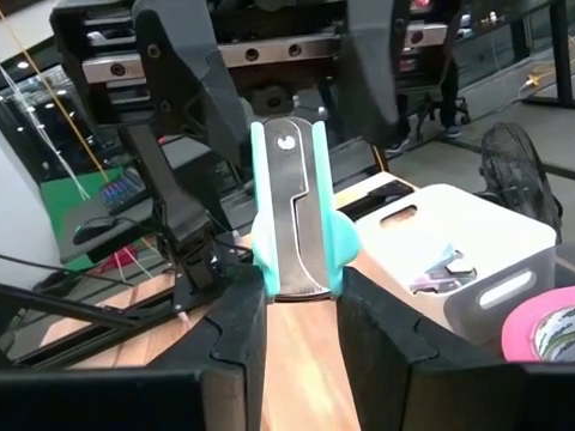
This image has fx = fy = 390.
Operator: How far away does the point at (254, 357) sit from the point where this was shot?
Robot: 0.074 m.
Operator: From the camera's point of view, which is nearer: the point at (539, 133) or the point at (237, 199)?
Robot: The point at (539, 133).
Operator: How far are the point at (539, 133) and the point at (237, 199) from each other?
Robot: 2.409 m.
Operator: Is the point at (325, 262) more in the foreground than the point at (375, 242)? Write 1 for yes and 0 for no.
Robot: 1
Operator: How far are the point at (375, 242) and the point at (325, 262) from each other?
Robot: 0.419 m.
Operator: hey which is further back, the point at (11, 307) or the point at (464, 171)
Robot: The point at (464, 171).
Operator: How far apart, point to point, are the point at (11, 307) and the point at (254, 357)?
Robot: 0.650 m.
